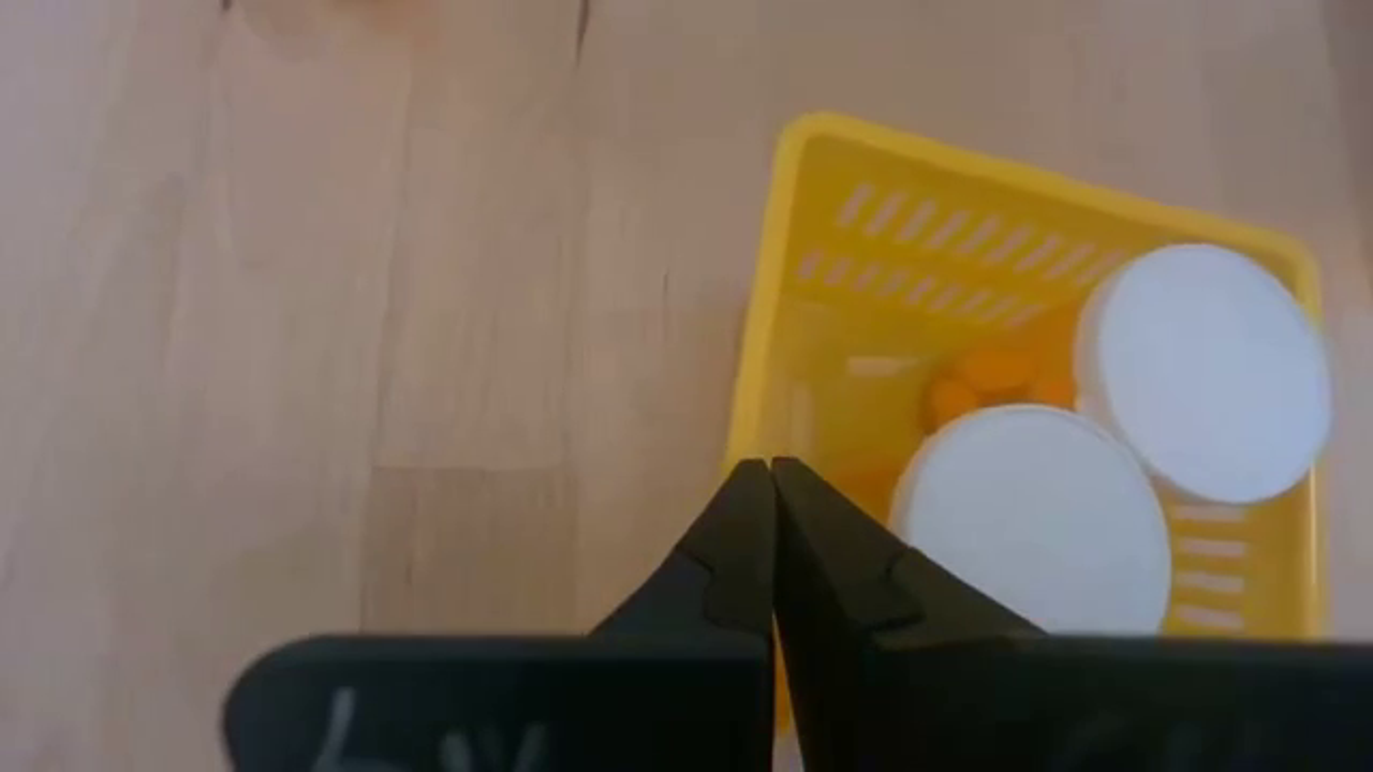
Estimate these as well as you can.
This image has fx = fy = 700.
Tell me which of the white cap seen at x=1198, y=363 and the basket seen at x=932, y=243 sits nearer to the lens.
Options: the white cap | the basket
the white cap
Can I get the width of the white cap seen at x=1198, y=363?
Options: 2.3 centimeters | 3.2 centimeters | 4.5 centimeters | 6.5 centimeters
4.5 centimeters
